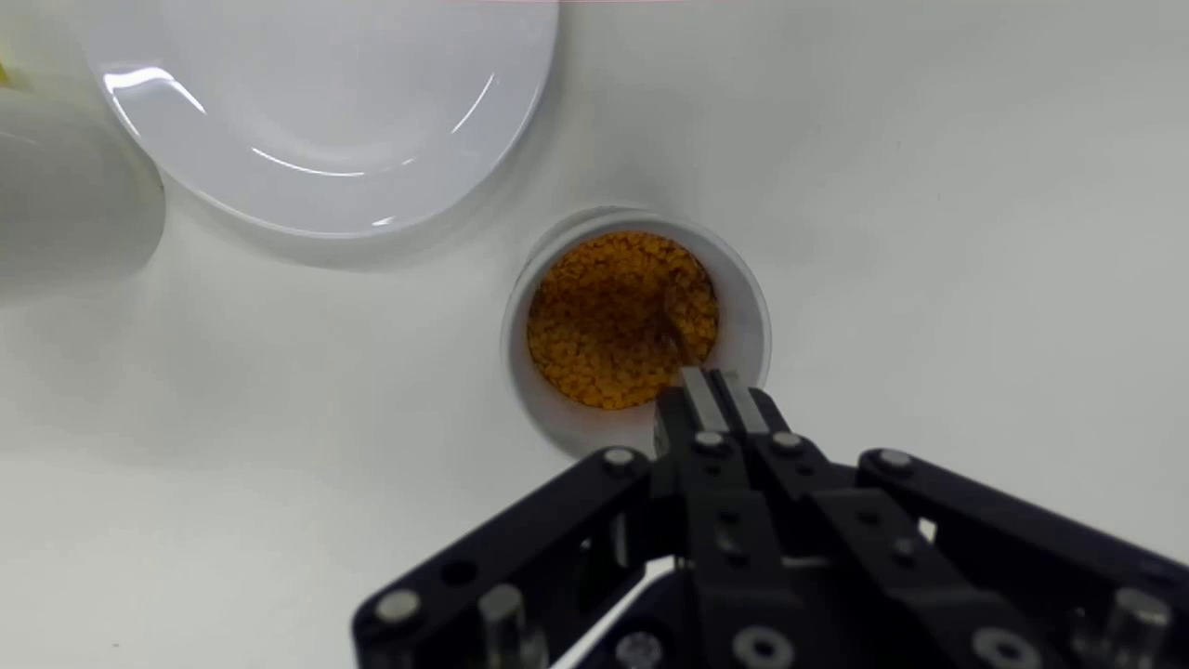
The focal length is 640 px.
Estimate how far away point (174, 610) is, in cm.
32.6
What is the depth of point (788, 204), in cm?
29.8
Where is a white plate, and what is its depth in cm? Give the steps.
Position in the image: (332, 112)
Endpoints: (121, 118), (528, 118)
Apparent size = 528 - 121 = 407 px
Actual size ≈ 16.6 cm
Depth = focal length * actual size / apparent size = 640 * 16.6 / 407 = 26.1 cm
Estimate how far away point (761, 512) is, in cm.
9.4
